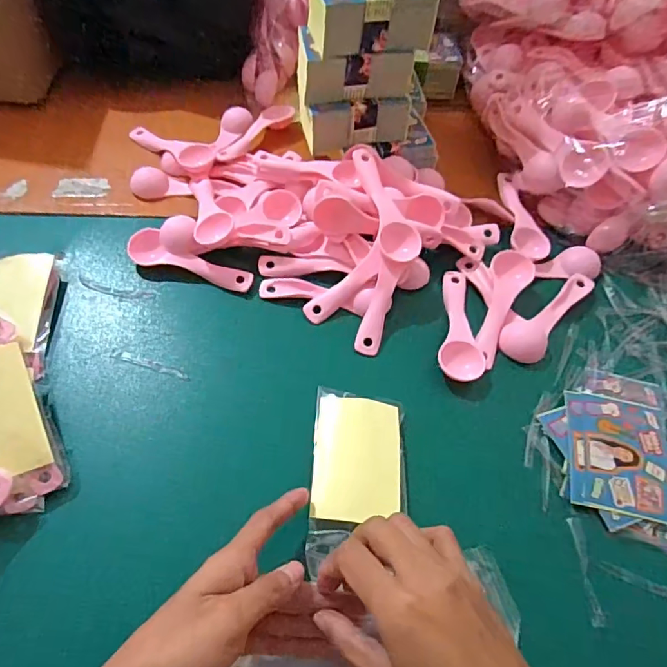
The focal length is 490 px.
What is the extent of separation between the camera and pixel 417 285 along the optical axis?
0.451 metres

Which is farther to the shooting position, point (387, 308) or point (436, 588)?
point (387, 308)

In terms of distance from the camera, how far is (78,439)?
0.337 meters

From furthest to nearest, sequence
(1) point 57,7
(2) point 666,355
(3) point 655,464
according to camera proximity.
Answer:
(1) point 57,7, (2) point 666,355, (3) point 655,464

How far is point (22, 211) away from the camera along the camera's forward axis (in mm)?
451

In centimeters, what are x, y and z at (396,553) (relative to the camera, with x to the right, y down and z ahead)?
(3.1, 11.2, 24.5)

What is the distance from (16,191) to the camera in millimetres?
458

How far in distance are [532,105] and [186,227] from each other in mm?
340

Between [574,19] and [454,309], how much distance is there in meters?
0.306

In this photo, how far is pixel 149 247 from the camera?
1.401 feet

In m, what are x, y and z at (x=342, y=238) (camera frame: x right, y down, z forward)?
(0.006, -0.082, 0.440)

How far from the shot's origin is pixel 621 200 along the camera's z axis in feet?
1.539

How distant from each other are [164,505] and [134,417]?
7.0 cm

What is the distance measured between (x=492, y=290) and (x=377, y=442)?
0.177 m

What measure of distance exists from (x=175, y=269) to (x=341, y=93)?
0.698 ft

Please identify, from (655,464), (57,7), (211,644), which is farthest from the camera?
(57,7)

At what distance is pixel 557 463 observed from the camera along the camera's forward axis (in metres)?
0.373

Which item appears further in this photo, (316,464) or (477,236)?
(477,236)

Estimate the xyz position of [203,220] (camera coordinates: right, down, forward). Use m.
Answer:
(-0.114, -0.097, 0.425)

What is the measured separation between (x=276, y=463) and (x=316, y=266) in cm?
17.6

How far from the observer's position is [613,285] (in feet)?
1.576

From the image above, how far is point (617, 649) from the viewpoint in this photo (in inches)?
12.08
